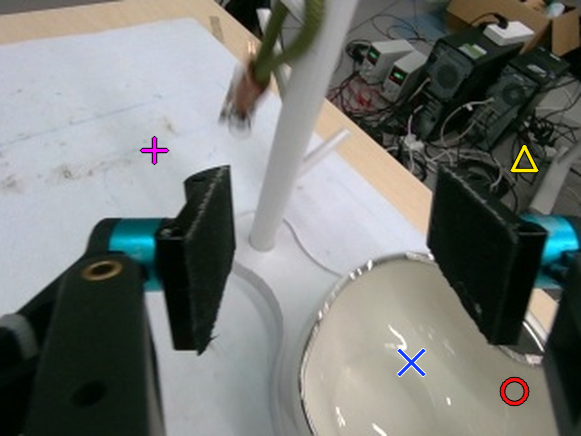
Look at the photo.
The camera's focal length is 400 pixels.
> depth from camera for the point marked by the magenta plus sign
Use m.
0.354 m.
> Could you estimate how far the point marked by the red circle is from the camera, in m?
0.201 m.
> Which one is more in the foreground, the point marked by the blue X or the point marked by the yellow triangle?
The point marked by the blue X.
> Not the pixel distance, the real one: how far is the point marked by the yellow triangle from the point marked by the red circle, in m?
1.704 m.
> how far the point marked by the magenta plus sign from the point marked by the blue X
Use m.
0.270 m.
